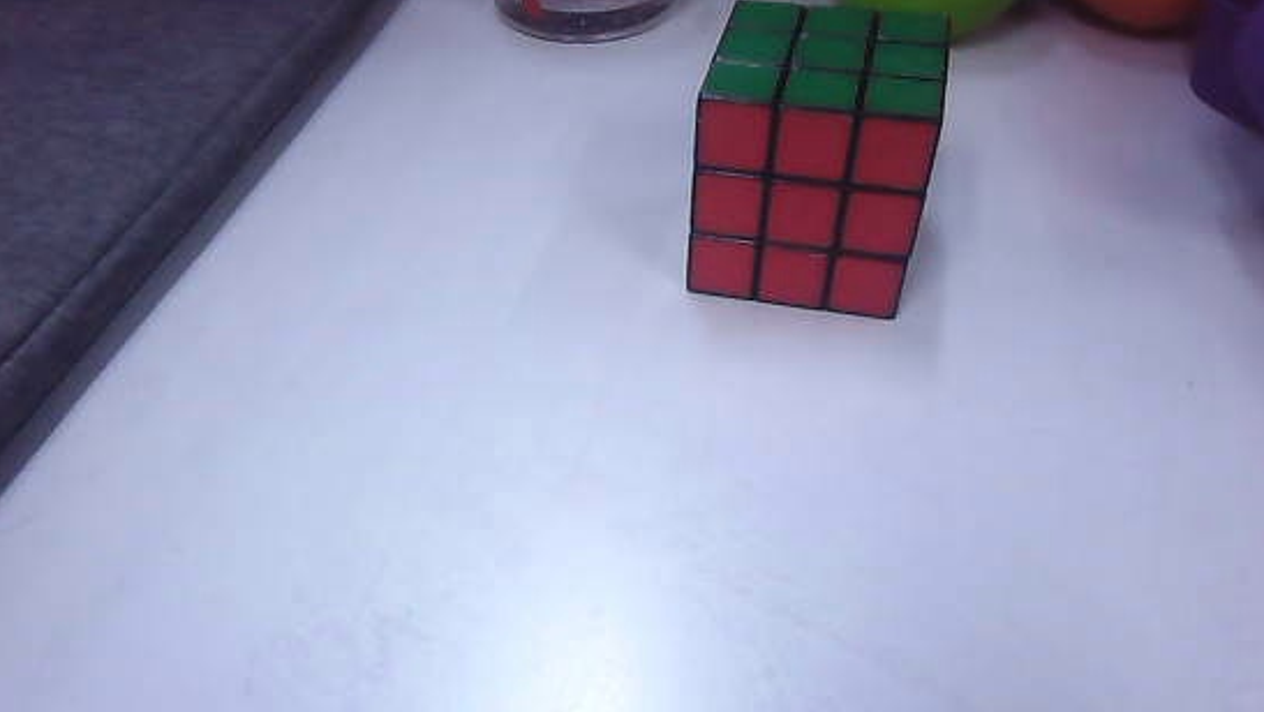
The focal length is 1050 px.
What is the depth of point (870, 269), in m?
0.275
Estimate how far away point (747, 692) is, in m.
0.206
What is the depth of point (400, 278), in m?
0.302
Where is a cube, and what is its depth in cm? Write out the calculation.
Position in the image: (823, 98)
Opposite edges: (799, 306), (832, 7)
Size in pixels = sqrt((832 - 799)^2 + (306 - 7)^2) = 301 px
Actual size ≈ 7.9 cm
Depth = focal length * actual size / size in pixels = 1050 * 7.9 / 301 = 27.6 cm
